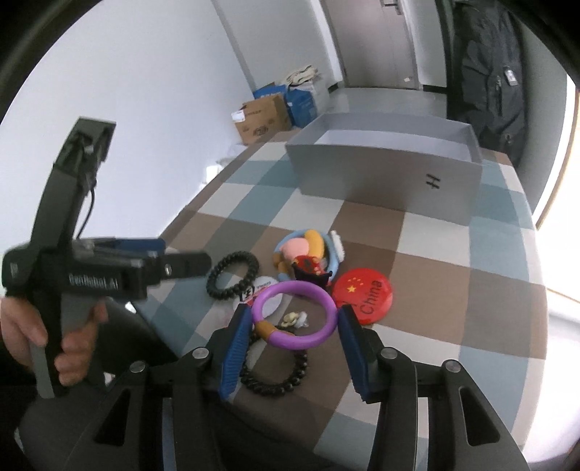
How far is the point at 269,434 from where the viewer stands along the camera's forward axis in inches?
4.11

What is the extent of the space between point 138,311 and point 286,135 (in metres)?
0.364

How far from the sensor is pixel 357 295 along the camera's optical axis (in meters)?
0.146

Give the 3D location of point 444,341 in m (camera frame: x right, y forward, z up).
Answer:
(0.094, 0.112, -0.057)

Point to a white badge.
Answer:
(263, 290)

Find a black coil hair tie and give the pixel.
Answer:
(232, 270)

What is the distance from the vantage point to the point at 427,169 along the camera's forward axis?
0.142m

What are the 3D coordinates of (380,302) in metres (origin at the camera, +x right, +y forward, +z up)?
(0.056, 0.138, -0.034)

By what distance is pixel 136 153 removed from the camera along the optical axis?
2.366ft

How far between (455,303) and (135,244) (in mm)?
283

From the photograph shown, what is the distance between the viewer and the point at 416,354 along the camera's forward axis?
11.4 centimetres

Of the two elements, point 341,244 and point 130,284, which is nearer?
point 130,284

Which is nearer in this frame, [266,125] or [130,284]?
[130,284]

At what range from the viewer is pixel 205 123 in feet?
3.148

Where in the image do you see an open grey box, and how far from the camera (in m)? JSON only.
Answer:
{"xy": [384, 181], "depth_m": 0.175}

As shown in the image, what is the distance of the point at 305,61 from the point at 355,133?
194.3 centimetres

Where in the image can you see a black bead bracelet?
(276, 377)

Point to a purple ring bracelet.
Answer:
(294, 315)

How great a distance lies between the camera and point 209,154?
104.8 centimetres

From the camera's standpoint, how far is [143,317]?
19.2cm

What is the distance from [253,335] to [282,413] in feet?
0.199

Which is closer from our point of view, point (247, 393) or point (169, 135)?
point (247, 393)
